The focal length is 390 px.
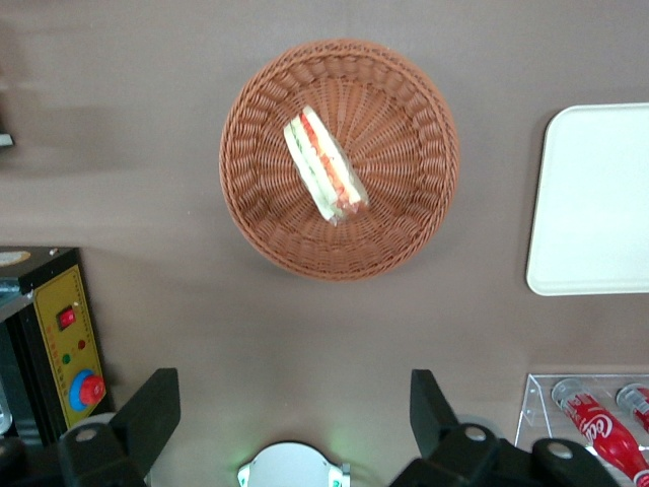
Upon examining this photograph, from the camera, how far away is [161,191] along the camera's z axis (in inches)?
21.74

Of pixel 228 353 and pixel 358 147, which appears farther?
pixel 228 353

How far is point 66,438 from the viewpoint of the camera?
4.03 inches

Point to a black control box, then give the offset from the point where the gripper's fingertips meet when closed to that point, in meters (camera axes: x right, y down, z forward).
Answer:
(55, 345), offset (-0.357, 0.079, 0.367)

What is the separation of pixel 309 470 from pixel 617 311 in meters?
0.55

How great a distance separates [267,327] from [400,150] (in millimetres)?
332

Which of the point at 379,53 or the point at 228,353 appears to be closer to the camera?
the point at 379,53

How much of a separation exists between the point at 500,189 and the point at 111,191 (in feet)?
1.79

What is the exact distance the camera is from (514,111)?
20.12 inches

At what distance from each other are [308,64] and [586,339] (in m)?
0.58

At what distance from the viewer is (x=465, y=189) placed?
0.54 m

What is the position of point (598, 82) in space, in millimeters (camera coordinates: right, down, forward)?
(346, -212, 499)

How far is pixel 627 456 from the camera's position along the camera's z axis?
1.716 ft

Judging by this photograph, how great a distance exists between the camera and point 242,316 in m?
0.61

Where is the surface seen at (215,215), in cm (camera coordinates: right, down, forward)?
(-16.0, -4.7, 56.2)

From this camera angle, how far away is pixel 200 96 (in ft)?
1.68

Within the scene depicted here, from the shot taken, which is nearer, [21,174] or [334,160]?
[334,160]

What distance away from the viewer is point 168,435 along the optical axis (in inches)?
5.40
